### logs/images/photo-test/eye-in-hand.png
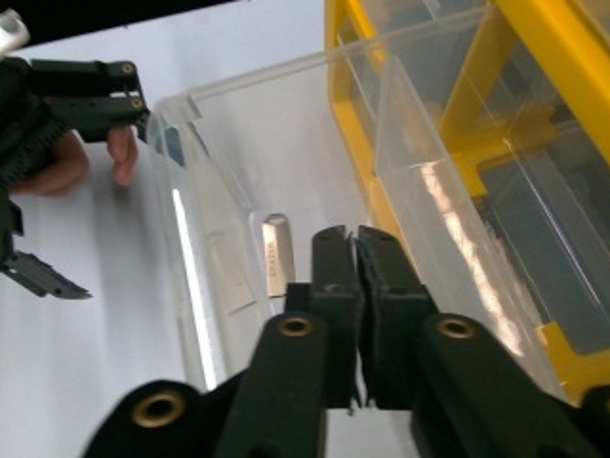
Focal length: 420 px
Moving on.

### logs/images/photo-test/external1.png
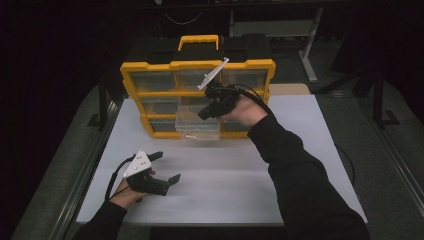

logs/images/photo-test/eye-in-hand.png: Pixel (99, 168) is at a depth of 35 cm.
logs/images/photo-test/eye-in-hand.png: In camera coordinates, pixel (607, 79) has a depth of 9 cm.
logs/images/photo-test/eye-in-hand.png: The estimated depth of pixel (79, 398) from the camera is 28 cm.
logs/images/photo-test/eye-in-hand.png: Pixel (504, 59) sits 15 cm from the camera.
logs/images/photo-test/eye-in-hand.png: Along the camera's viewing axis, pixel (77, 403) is 28 cm out.
